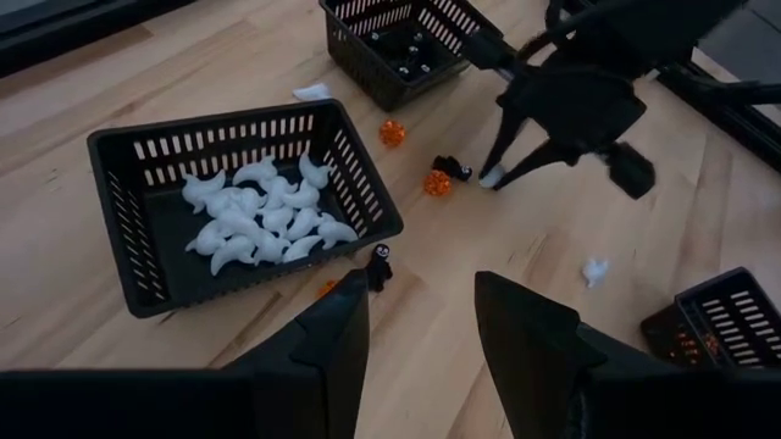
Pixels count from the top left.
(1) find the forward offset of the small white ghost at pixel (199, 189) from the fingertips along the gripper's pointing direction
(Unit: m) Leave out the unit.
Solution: 0.157
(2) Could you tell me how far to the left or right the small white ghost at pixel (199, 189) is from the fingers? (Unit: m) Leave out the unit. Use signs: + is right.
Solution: -0.140
